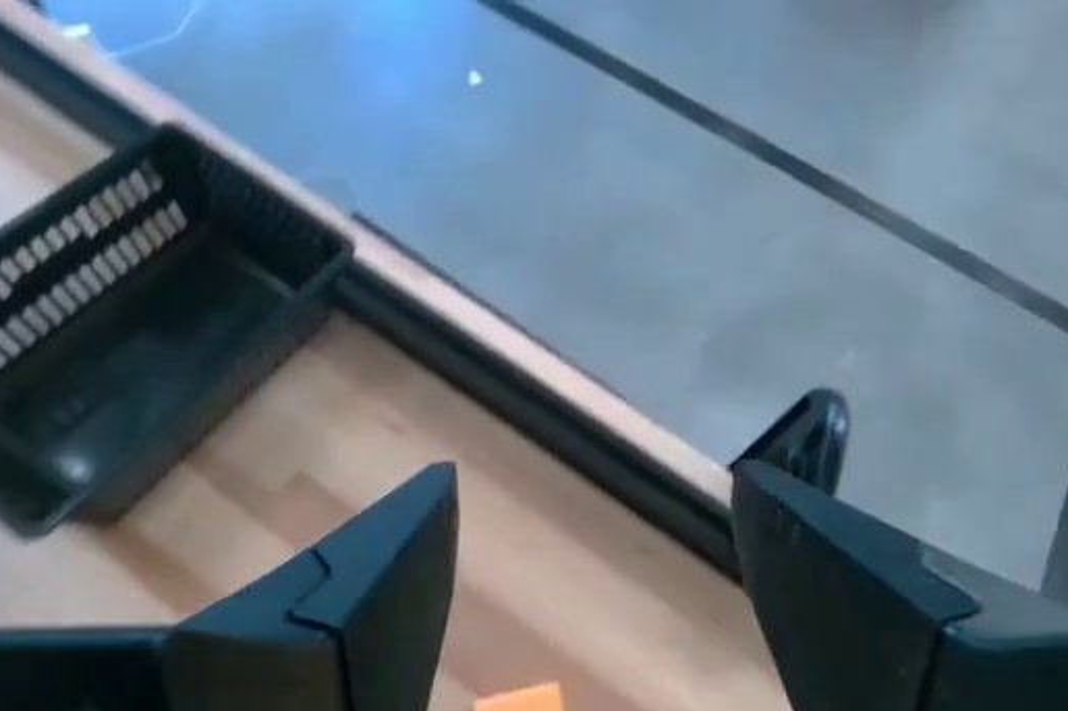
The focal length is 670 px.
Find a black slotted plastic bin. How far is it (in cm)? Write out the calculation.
Location: (67, 353)
Edge pixels: (15, 223), (209, 428)
Apparent span = √((209 − 15)² + (428 − 223)²) = 282 px
Actual span ≈ 11.4 cm
Depth = focal length × actual span / apparent span = 670 × 11.4 / 282 = 27.1 cm
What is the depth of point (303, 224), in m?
0.293
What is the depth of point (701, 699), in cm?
26.6
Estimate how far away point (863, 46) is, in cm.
208.5
